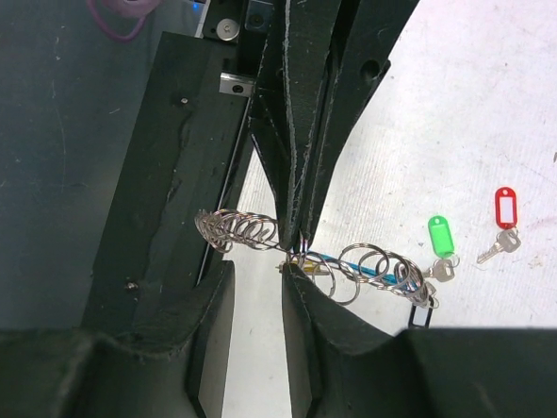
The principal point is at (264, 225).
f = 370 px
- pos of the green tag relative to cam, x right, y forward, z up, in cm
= (20.2, 42.7, -0.6)
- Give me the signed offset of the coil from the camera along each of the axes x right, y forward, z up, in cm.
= (-2.2, 20.8, -0.6)
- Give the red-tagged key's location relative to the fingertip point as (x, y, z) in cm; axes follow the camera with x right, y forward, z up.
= (28.2, 27.4, 2.9)
